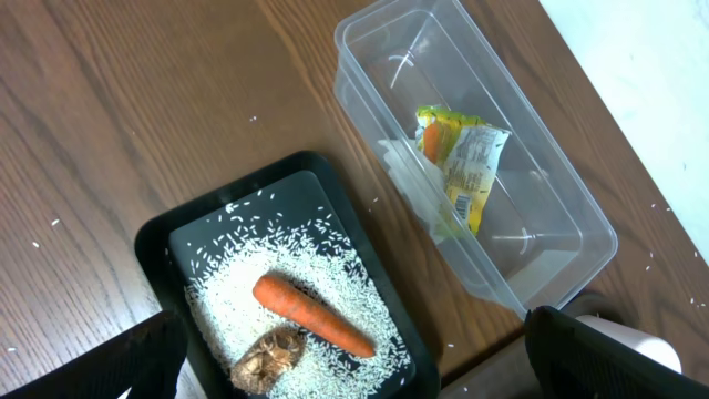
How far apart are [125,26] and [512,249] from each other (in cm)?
49.0

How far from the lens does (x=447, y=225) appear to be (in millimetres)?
339

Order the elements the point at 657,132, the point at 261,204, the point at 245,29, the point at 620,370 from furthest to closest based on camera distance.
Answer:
1. the point at 657,132
2. the point at 245,29
3. the point at 261,204
4. the point at 620,370

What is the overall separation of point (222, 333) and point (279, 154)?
18.6 centimetres

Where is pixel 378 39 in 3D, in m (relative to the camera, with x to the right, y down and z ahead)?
(0.023, -0.169, 0.378)

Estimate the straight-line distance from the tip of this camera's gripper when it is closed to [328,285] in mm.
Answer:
280

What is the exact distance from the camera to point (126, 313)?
330 mm

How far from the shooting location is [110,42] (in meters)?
0.364

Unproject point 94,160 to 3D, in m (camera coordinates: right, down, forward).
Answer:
(-0.254, -0.039, 0.344)

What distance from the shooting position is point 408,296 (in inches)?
15.35

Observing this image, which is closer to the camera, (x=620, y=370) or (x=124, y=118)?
(x=620, y=370)

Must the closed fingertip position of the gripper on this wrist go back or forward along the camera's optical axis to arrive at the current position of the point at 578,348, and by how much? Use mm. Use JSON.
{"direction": "back", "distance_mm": 20}

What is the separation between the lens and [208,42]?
387mm

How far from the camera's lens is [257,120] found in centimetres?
38.5

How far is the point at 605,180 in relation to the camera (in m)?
0.473

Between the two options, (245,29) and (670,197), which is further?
(670,197)

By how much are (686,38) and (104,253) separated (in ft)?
2.086

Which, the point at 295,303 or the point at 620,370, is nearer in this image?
the point at 620,370

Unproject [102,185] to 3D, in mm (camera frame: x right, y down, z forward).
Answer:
(-244, -14, 342)

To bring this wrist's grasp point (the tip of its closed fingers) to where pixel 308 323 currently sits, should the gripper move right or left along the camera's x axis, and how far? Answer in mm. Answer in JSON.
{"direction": "left", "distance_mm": 45}

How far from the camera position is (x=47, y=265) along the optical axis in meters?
0.323

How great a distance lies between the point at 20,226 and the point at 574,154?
24.16 inches

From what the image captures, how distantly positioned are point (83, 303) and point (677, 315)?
2.239ft

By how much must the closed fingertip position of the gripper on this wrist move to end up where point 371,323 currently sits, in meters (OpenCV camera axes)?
(0.016, 0.094, 0.277)

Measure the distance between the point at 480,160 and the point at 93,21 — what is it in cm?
42.6

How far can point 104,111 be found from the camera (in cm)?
35.3

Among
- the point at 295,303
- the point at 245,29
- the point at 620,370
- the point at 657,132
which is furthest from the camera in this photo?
the point at 657,132
